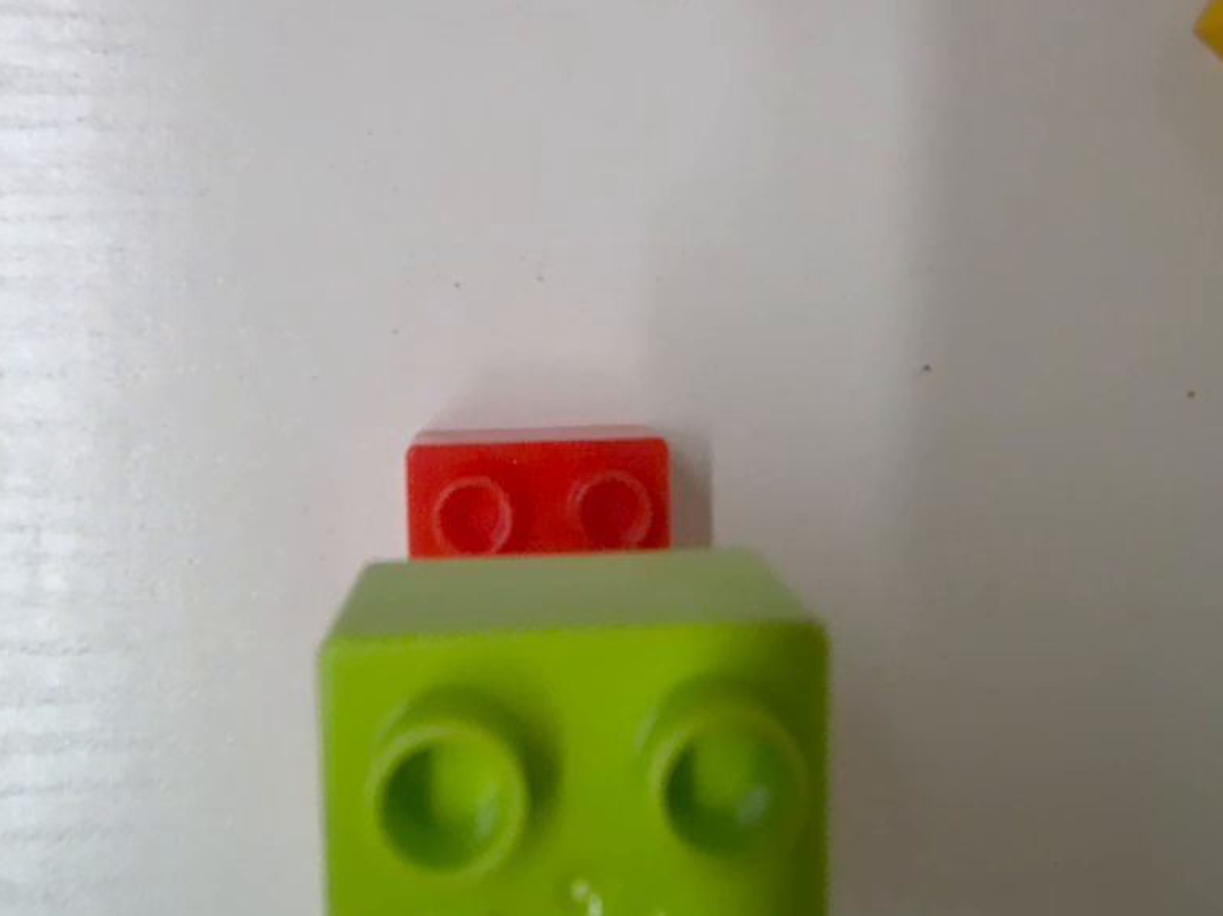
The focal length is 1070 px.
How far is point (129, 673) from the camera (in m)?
0.140
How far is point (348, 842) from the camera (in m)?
0.067
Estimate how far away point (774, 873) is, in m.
0.067
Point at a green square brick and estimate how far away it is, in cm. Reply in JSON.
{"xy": [578, 708], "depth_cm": 6.6}
